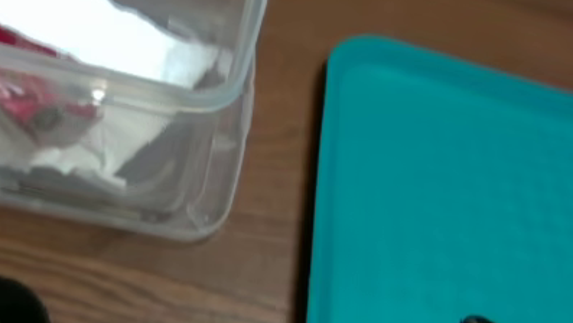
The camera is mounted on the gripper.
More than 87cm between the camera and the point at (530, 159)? no
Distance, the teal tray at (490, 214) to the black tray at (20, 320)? 27.1cm
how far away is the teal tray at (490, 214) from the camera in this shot It's about 31.0cm away.
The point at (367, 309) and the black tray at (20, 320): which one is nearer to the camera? The black tray at (20, 320) is the nearer one.
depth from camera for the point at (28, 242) The point at (28, 242) sits about 21.0cm away.
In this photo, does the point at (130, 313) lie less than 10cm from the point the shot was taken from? no
